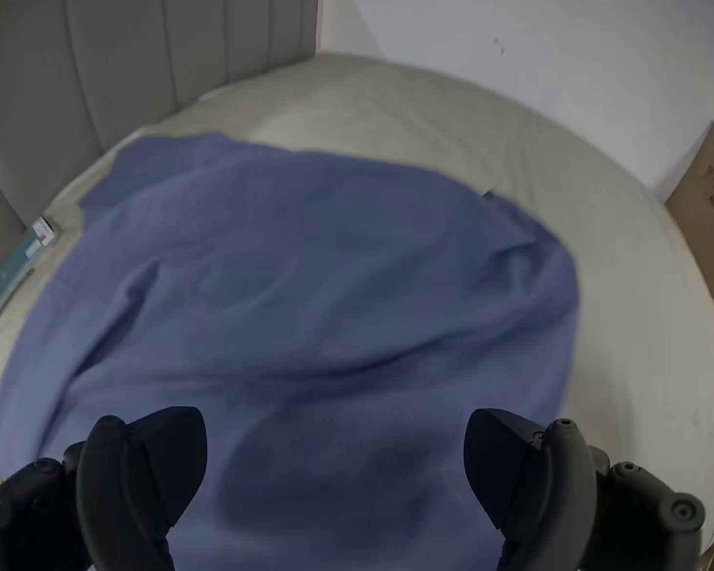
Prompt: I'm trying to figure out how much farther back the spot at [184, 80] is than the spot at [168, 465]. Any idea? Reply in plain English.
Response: Depth difference is 264 millimetres.

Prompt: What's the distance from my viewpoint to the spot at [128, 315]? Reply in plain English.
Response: The camera is 127 millimetres from the spot at [128, 315].

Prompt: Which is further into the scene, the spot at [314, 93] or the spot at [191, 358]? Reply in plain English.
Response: The spot at [314, 93] is the more distant one.

